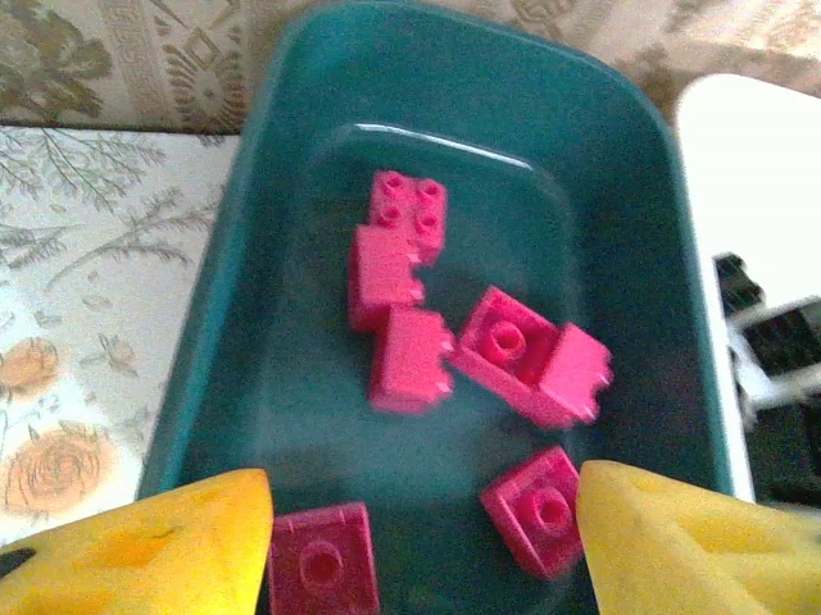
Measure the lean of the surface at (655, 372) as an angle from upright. 7 degrees
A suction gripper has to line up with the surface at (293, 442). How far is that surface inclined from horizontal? 2 degrees
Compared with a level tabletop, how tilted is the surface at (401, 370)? 1 degree
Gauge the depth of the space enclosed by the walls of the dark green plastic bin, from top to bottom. 63 mm
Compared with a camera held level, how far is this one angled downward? 64 degrees
